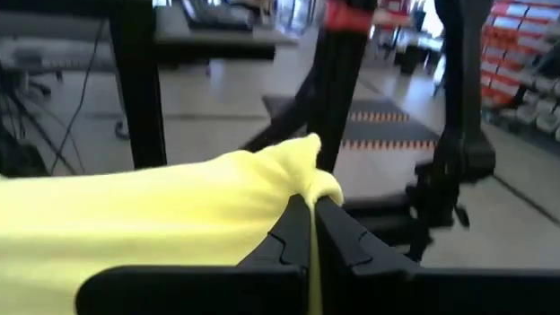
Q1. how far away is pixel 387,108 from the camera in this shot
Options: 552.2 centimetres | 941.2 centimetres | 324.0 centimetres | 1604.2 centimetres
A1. 324.0 centimetres

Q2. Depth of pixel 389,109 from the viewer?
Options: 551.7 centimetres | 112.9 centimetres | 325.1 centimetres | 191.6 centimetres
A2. 325.1 centimetres

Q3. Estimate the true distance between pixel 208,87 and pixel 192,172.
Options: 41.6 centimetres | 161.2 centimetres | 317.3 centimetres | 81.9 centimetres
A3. 317.3 centimetres

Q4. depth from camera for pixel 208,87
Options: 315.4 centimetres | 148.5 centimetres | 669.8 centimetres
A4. 315.4 centimetres

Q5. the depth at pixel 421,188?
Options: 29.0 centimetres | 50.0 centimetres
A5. 50.0 centimetres

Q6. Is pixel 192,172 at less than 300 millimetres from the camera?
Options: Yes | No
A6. Yes

